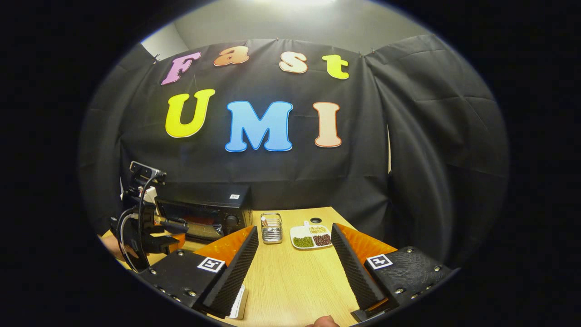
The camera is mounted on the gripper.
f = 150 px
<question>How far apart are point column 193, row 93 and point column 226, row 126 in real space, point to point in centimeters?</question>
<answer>About 35.0 centimetres.</answer>
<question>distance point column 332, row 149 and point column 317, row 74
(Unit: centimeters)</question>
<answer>About 52.5 centimetres.</answer>
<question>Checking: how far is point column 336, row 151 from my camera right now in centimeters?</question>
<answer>About 76.3 centimetres.</answer>
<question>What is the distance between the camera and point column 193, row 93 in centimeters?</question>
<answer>About 58.9 centimetres.</answer>
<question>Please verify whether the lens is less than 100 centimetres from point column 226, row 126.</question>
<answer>Yep.</answer>
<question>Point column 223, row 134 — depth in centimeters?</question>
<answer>About 66.3 centimetres.</answer>
